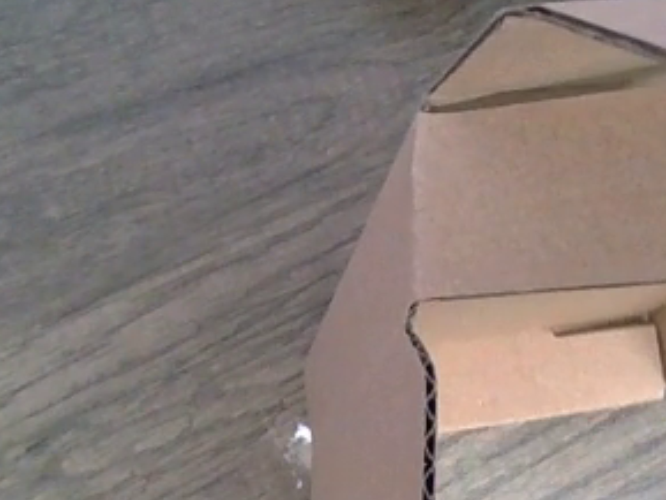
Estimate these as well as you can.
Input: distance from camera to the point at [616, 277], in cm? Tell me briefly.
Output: Close to 10.9cm.
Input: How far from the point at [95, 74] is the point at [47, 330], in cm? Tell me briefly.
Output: About 10.1cm, straight-line.
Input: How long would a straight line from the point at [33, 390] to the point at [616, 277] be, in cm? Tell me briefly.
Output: approx 26.2cm
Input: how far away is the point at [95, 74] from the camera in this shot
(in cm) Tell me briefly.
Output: Looks like 36.3cm.
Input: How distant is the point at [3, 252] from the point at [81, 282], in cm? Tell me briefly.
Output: Looks like 3.0cm.
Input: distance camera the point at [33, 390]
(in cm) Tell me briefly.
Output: Maybe 32.5cm.
